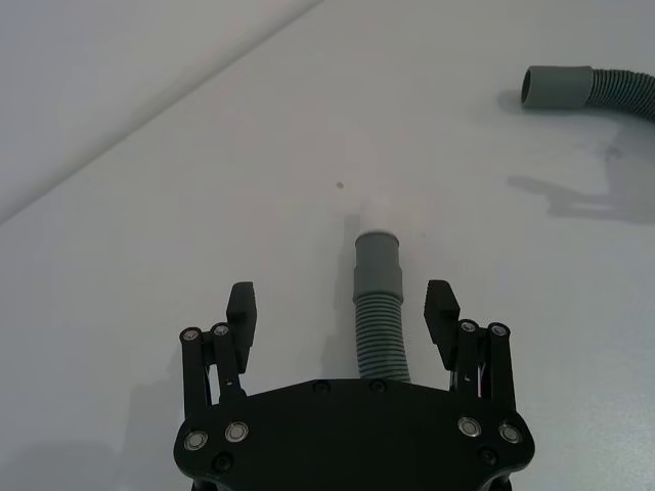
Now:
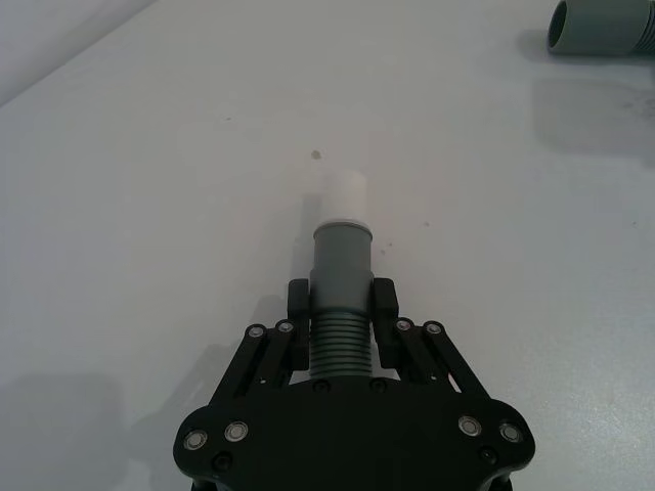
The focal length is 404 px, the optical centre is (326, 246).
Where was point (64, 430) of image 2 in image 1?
[152, 383]
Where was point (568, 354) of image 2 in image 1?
[531, 332]
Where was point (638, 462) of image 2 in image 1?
[580, 409]
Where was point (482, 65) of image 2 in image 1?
[469, 117]
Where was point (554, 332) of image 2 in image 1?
[520, 317]
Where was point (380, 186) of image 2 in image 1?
[387, 210]
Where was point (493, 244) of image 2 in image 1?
[474, 252]
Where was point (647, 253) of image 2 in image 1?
[596, 258]
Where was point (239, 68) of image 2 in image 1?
[278, 122]
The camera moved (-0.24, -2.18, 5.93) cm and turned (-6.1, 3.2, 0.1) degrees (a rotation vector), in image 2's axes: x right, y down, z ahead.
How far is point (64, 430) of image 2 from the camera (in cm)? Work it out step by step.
Match in image 1: (152, 383)
Lens distortion: small
Without the rotation = (152, 383) rotated by (6.1, -3.2, -0.1) degrees = (131, 340)
Parallax in y = 340 - 430 = -90 px
Pixels from centre = 340 - 246 = 94 px
Depth = (focal length * move down - pixels from centre * move ahead) / parallax = (404 * (-2.18) - 94 * 5.93) / (-90) = (-880.72 - 557.42) / (-90) = -1438.14 / (-90) = 16.0 cm
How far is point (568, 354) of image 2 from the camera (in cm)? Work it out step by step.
Match in image 1: (531, 332)
Lens distortion: small
Without the rotation = (531, 332) rotated by (6.1, -3.2, -0.1) degrees = (500, 286)
Parallax in x = 500 - 568 = -68 px
Pixels from centre = 500 - 326 = 174 px
Depth = (focal length * move right - pixels from centre * move ahead) / parallax = (404 * (-0.24) - 174 * 5.93) / (-68) = (-96.96 - 1031.82) / (-68) = -1128.78 / (-68) = 16.6 cm
